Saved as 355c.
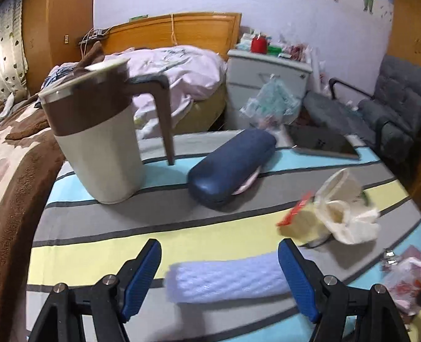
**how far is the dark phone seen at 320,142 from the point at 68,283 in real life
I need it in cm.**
Approx. 38.5 cm.

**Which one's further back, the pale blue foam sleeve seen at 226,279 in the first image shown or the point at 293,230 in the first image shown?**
The point at 293,230 in the first image shown.

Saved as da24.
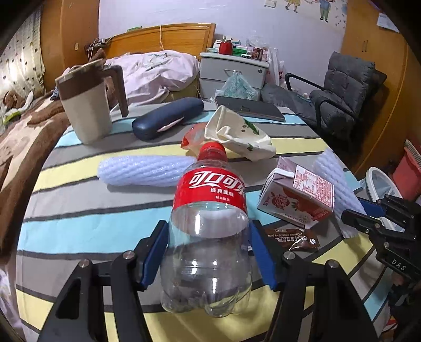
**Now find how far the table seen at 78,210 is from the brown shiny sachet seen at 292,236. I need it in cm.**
Approx. 23.5 cm.

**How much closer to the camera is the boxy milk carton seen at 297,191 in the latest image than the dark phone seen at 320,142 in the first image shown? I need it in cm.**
15.4 cm.

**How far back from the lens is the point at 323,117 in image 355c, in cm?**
Approx. 54.1 cm.

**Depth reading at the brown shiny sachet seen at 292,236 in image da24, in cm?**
Approx. 13.8 cm.

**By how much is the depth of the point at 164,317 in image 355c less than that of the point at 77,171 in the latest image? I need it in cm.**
7.5 cm.

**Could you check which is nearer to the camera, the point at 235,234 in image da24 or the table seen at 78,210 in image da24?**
The point at 235,234 in image da24.

